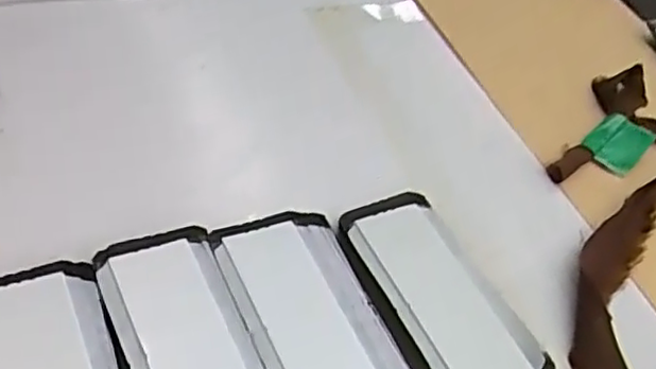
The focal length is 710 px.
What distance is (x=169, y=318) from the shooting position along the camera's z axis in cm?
41.1

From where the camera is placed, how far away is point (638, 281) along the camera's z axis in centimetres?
51.6

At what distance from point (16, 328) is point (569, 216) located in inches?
15.41

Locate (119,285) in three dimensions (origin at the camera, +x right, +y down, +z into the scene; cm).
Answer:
(-12.8, 6.2, 42.4)

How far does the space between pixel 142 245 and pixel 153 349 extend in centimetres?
7.6

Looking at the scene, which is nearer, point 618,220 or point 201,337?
point 201,337

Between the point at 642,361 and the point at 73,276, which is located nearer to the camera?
the point at 73,276

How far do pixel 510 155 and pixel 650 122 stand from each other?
131mm

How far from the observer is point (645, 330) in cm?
49.0

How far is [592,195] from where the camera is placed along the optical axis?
0.56 m

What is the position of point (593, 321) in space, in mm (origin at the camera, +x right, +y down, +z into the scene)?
(176, 92, 483)

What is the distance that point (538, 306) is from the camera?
18.95 inches

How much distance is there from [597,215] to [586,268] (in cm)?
5.5

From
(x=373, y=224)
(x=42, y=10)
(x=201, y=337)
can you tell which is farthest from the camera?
(x=42, y=10)

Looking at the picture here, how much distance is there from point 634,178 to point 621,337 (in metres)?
0.15

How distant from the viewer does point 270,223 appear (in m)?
0.48

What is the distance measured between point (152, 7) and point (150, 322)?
327mm

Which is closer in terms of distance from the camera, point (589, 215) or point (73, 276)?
point (73, 276)

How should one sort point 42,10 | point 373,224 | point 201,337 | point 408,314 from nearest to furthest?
point 201,337
point 408,314
point 373,224
point 42,10

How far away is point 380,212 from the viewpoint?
509 mm

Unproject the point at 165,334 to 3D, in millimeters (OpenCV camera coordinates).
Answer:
(-95, 88, 405)

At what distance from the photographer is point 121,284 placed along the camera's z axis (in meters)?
0.42

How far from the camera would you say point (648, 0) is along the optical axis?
2.486ft
